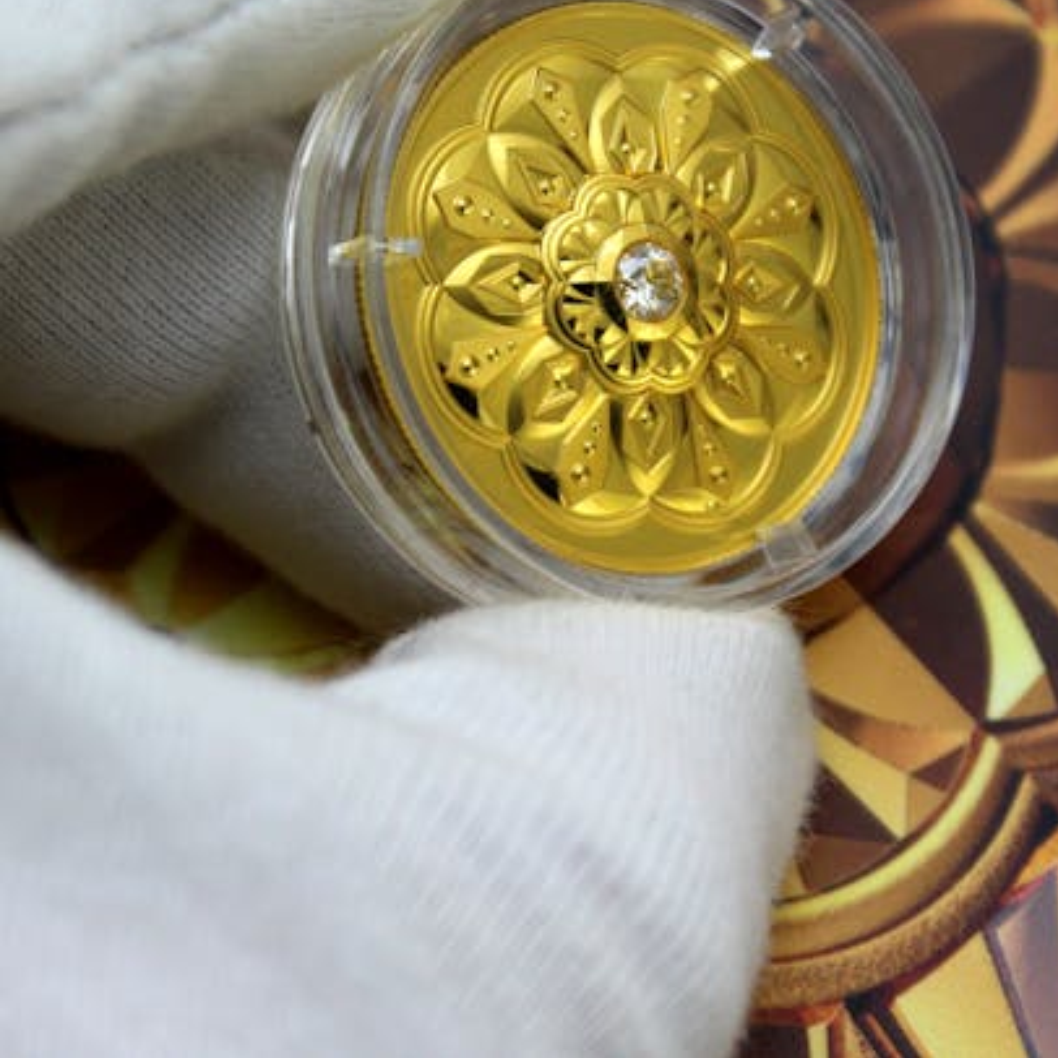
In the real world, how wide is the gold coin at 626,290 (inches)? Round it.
1
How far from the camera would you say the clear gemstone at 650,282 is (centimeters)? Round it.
13
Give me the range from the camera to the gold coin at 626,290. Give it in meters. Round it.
0.13
